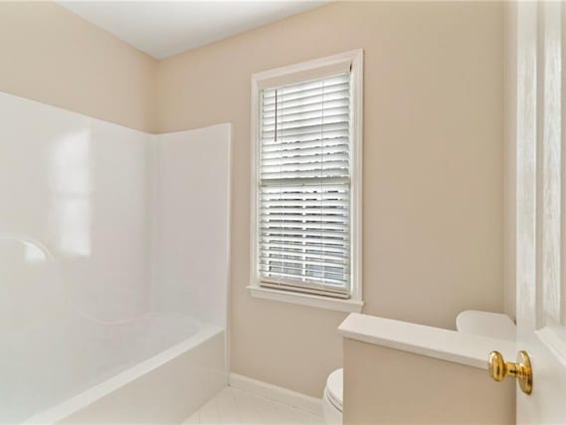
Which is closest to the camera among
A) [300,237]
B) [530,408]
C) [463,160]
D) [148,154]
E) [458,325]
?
[530,408]

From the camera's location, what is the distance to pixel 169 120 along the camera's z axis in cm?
257

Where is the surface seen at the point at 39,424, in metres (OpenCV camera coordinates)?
(-0.99, 0.86, 1.19)

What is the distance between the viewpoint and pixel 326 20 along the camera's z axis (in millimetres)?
1953

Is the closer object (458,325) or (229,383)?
(458,325)

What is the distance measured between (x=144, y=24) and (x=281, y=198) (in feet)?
5.20

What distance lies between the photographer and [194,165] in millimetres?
2409

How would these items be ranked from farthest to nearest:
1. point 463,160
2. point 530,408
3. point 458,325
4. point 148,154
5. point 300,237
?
point 148,154
point 300,237
point 463,160
point 458,325
point 530,408

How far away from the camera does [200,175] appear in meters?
2.38

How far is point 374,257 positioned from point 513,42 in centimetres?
119

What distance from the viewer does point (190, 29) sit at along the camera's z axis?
2.20m

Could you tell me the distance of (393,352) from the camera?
32.4 inches

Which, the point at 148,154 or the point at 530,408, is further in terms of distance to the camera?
the point at 148,154

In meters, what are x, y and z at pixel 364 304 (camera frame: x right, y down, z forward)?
(0.48, 0.54, 1.83)

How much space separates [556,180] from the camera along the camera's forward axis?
50 cm

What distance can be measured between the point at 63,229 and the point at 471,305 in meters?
2.46

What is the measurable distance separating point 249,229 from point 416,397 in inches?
60.8

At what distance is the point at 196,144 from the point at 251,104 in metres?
0.56

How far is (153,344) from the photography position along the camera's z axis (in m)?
2.33

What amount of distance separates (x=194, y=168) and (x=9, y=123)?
1.14 metres

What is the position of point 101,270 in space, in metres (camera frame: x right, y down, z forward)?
(-1.33, 0.42, 2.19)

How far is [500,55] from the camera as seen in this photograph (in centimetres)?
154

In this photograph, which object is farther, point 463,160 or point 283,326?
point 283,326
